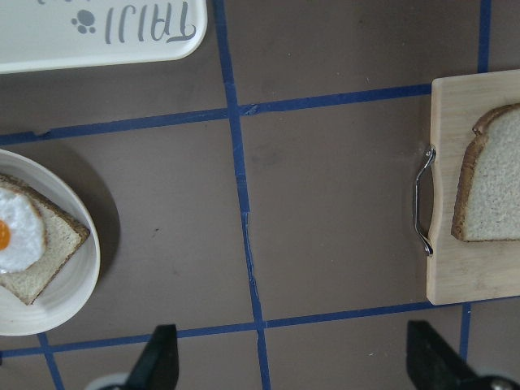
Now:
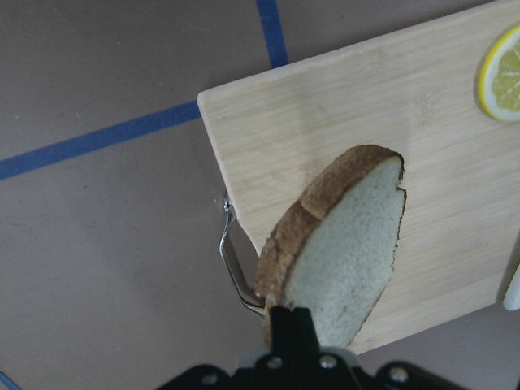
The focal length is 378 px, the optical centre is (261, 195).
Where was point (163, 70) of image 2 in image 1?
[419, 62]
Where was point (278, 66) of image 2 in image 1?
[484, 72]
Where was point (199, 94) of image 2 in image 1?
[435, 79]
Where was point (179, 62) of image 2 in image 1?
[428, 60]
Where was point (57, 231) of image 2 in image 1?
[325, 146]
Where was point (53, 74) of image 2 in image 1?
[364, 54]
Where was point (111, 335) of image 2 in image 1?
[323, 232]
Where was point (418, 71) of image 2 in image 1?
out of view
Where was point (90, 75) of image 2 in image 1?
[382, 58]
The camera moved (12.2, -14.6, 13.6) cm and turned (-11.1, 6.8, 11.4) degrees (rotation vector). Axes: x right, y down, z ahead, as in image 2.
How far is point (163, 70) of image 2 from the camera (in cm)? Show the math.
Match in image 1: (419, 62)
Lens distortion: small
Without the rotation = (419, 62) rotated by (11.1, -6.8, -11.4) degrees = (343, -47)
Shift in x = 343 - 163 = 180 px
Pixels from centre = 343 - 261 = 82 px
Depth = (focal length * move right - pixels from centre * move ahead) / shift = (378 * 12.2 - 82 * 13.6) / 180 = (4611.6 - 1115.2) / 180 = 3496.4 / 180 = 19.4 cm
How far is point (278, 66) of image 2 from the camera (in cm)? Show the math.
Match in image 1: (484, 72)
Lens distortion: small
Without the rotation = (484, 72) rotated by (11.1, -6.8, -11.4) degrees = (409, -45)
Shift in x = 409 - 278 = 131 px
Pixels from centre = 409 - 261 = 148 px
Depth = (focal length * move right - pixels from centre * move ahead) / shift = (378 * 12.2 - 148 * 13.6) / 131 = (4611.6 - 2012.8) / 131 = 2598.8 / 131 = 19.8 cm
